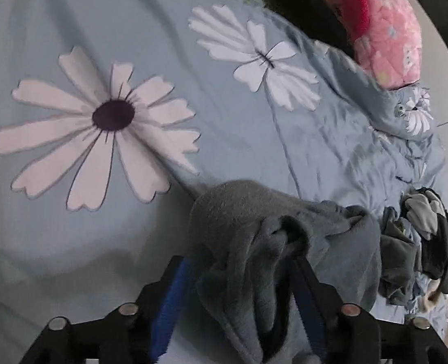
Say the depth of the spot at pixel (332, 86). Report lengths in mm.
460 mm
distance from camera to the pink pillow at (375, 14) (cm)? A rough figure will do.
36 cm
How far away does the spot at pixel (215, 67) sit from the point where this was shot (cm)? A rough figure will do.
26 cm
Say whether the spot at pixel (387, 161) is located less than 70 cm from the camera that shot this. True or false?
True
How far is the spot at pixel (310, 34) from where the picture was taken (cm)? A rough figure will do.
52 cm
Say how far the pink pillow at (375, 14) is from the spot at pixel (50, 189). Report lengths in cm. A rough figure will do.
60 cm
